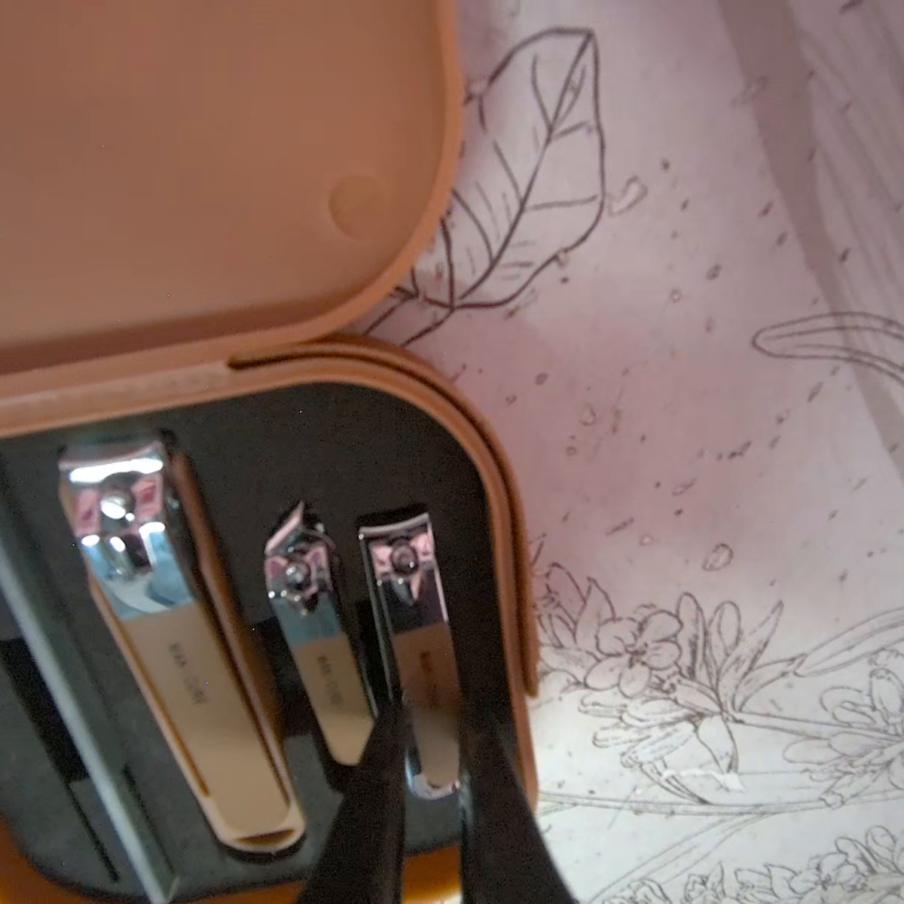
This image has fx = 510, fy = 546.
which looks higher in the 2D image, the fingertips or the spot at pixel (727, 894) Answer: In the 2D image, the fingertips appear higher than the spot at pixel (727, 894).
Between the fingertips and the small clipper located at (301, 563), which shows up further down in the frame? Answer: The fingertips are further down in the frame.
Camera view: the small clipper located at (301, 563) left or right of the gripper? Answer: I'd say left.
